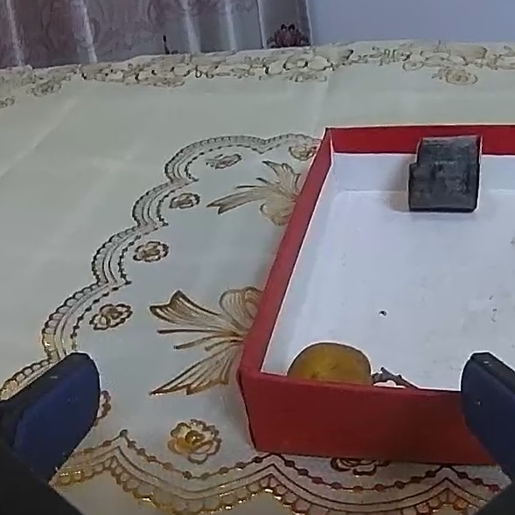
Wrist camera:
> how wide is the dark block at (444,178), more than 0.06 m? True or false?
false
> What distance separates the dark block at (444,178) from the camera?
Its depth is about 11.7 in.
